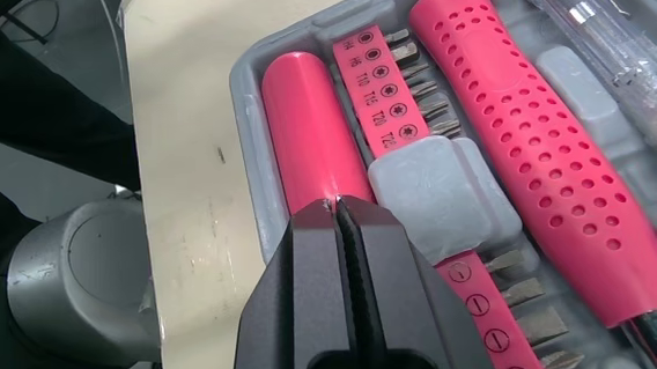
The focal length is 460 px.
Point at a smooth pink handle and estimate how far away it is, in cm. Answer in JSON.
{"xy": [570, 197], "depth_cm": 9.9}
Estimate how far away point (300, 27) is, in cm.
15.2
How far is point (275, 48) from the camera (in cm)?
15.3
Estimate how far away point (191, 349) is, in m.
0.135
